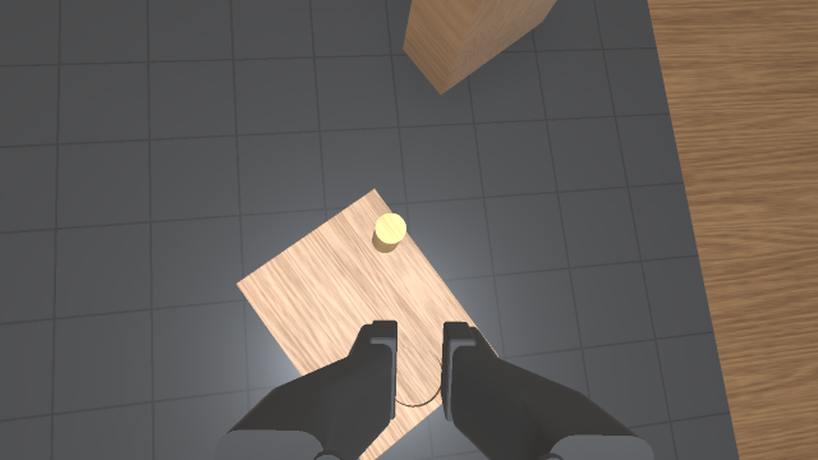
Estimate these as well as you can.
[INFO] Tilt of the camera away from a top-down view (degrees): 12
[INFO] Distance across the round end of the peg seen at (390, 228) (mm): 18
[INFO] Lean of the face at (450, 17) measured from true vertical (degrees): 0
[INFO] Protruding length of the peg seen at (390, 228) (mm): 48
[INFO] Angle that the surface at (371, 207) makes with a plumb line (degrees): 90
